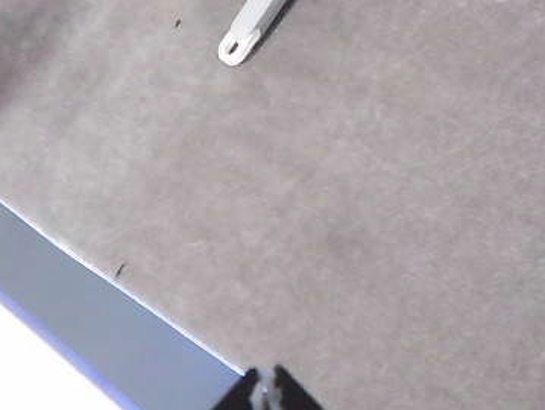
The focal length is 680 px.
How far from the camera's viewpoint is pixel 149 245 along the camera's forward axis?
38.2 centimetres

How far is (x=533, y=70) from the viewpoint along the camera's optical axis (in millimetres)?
324

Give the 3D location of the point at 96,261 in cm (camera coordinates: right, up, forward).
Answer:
(-10.2, -3.3, 39.3)

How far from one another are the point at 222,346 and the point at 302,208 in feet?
0.267

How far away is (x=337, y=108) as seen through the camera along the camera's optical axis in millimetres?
361

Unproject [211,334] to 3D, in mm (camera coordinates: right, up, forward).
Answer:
(-31, -67, 346)

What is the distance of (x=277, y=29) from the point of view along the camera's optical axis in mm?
396

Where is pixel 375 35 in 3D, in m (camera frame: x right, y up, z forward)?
(0.054, 0.088, 0.367)

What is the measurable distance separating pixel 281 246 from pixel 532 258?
0.390 ft

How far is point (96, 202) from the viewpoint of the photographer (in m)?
0.409

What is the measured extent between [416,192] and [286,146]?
7.7cm

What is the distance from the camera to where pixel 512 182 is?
0.309 metres

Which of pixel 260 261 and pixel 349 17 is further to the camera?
pixel 349 17

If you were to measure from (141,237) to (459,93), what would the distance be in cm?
18.6

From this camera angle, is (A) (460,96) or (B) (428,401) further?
(A) (460,96)

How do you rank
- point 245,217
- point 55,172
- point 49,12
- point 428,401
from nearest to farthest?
point 428,401, point 245,217, point 55,172, point 49,12

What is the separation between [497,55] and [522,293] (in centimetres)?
11.7

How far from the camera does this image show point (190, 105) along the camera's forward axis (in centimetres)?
40.4

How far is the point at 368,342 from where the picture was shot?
311 millimetres

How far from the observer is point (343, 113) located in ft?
1.177

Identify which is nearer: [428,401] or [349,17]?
[428,401]

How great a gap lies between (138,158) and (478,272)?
208mm

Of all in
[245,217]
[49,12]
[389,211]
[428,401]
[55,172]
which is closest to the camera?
[428,401]
